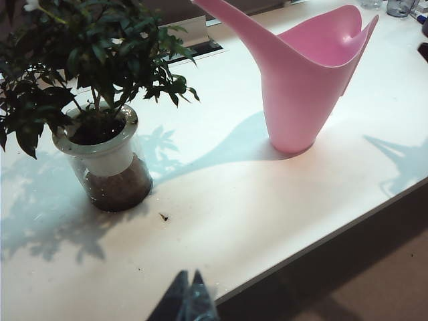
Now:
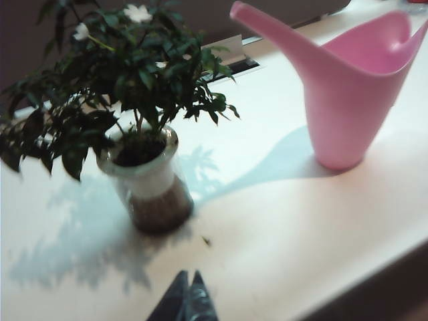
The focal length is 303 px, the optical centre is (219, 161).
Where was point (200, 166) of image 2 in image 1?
[160, 146]
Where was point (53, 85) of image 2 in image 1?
[6, 59]
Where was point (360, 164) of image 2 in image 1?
[310, 148]
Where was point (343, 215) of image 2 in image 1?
[290, 194]
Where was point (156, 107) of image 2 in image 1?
[114, 85]
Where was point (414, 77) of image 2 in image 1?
[364, 70]
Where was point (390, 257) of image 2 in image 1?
[328, 231]
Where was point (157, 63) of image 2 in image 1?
[113, 40]
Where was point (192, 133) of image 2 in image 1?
[153, 114]
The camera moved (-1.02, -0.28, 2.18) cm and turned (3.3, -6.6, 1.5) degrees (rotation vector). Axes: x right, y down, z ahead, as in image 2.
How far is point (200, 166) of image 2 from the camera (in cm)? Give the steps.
Same point in image 1: (160, 146)
Lens distortion: small
Without the rotation = (160, 146) rotated by (-3.3, 6.6, -1.5) degrees = (195, 165)
Disparity in x = 195 - 200 = -5 px, too small to triangulate
Estimated depth ≈ 56.8 cm
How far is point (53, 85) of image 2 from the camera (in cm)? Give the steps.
Same point in image 1: (6, 59)
Lens distortion: small
Without the rotation = (6, 59) rotated by (-3.3, 6.6, -1.5) degrees = (55, 89)
Disparity in y = 89 - 85 = 4 px, too small to triangulate
Estimated depth ≈ 33.9 cm
